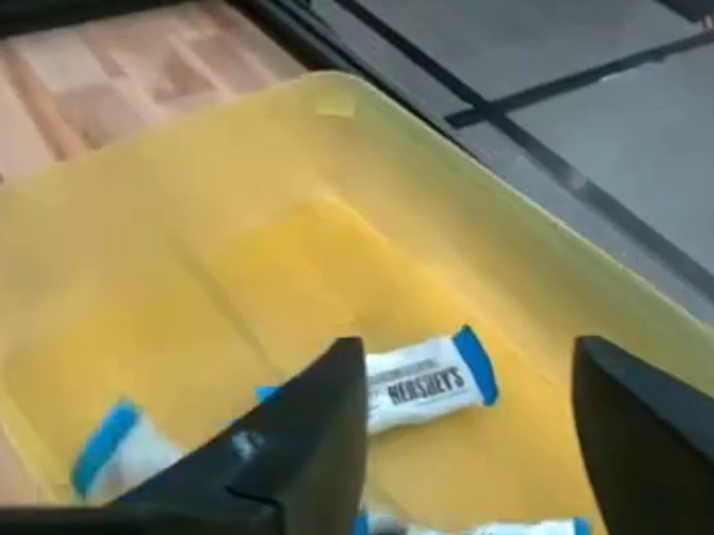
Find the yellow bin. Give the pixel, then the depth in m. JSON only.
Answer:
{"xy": [385, 306], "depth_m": 0.295}

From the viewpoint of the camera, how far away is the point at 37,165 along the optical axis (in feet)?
1.114

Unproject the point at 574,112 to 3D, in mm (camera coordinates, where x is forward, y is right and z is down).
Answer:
(1950, 665, -470)

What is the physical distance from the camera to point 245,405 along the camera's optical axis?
10.12 inches

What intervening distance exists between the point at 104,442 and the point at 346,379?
0.566 ft

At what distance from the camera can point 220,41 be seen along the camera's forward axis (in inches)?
17.10

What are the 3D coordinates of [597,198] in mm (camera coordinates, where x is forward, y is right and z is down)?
(1690, 635, -182)

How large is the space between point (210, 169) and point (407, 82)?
5.832 feet

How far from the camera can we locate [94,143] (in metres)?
0.354

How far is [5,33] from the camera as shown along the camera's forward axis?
411 millimetres

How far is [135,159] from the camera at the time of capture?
257 mm

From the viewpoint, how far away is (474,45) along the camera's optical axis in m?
2.168

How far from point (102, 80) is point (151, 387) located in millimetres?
214

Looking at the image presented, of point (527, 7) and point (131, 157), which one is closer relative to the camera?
point (131, 157)

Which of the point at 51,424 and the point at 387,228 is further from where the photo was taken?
the point at 387,228

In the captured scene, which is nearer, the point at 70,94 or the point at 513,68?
the point at 70,94

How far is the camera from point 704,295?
4.864 feet

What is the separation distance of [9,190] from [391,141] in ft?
0.501
